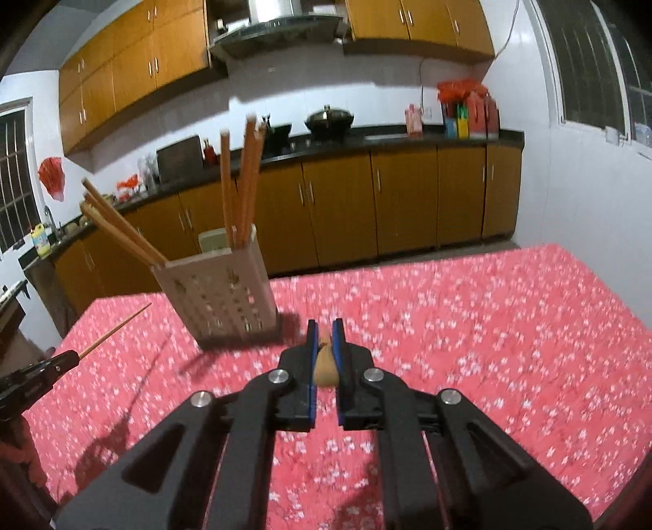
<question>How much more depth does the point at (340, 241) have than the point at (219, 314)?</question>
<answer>48.1 in</answer>
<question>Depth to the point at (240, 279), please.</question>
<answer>10.4 in</answer>
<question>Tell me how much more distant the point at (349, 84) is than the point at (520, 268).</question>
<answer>44.2 in</answer>
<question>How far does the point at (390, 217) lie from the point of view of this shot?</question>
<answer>57.2 in</answer>
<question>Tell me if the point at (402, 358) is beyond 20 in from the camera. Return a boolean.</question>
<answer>false</answer>
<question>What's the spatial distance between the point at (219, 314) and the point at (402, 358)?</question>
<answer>8.9 in</answer>
